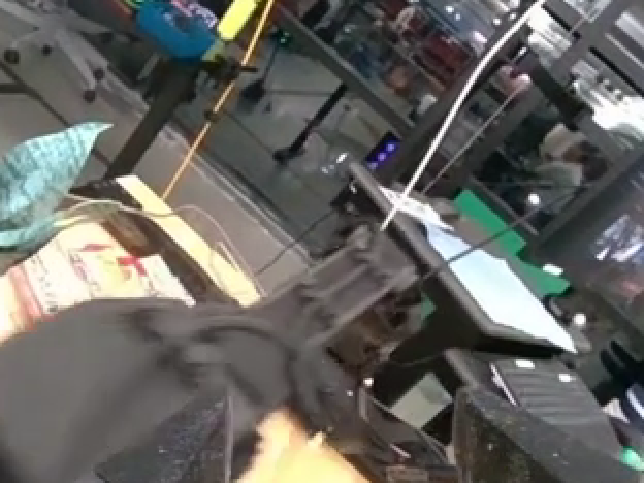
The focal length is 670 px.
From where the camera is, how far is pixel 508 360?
1224 millimetres

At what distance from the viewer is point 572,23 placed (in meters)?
3.566

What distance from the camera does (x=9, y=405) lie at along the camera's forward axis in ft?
0.617

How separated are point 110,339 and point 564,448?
0.514ft

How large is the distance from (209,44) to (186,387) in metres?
2.318

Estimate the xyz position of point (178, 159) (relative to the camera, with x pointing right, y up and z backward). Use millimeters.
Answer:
(-748, 417, -3462)

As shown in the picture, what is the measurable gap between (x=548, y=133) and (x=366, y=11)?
118.4 cm

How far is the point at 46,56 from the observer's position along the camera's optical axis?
11.223 ft

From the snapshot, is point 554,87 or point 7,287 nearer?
point 7,287

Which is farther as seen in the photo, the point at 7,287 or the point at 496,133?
the point at 496,133

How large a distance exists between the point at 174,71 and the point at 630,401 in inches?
105.96

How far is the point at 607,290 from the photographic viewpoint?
4.454 feet

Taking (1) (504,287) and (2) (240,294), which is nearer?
(2) (240,294)

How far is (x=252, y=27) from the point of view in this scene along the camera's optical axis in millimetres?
2637

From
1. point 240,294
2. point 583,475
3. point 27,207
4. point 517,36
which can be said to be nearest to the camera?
point 583,475

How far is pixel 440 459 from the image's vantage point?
36.71 inches

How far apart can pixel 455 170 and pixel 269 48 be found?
1.259 m

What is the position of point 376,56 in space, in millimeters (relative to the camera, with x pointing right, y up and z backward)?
(291, 1009, -3804)

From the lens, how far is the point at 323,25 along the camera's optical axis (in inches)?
151.79

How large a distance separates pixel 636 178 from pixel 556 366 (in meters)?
0.519

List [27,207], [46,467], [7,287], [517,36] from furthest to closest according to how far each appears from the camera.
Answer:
[517,36] > [7,287] > [27,207] > [46,467]

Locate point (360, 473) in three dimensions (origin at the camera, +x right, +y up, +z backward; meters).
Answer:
(0.047, -0.290, -0.817)

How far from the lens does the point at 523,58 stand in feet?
4.311
